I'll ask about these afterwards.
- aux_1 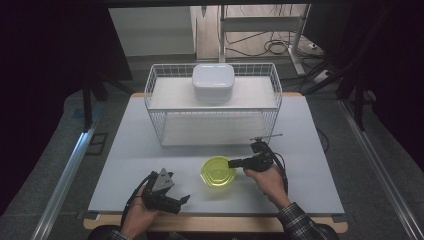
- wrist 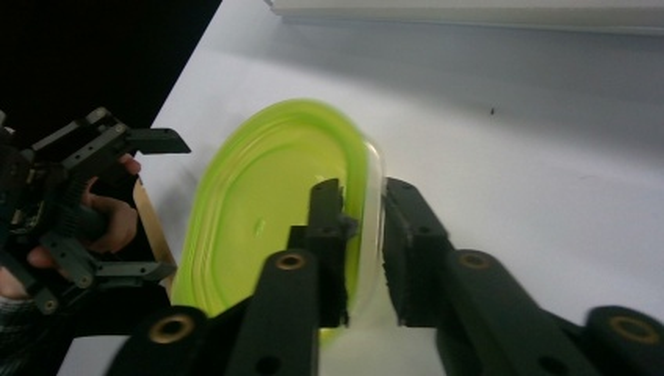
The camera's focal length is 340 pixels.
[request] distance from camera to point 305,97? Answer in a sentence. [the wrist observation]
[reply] The range from the camera to point 305,97 is 251 mm.
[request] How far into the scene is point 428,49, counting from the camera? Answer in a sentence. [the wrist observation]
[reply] The z-distance from the camera to point 428,49 is 187 mm.
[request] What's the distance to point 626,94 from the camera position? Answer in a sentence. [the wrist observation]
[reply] Point 626,94 is at a depth of 120 mm.
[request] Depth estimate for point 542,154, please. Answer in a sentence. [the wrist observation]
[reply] Judging by eye, point 542,154 is 132 mm from the camera.
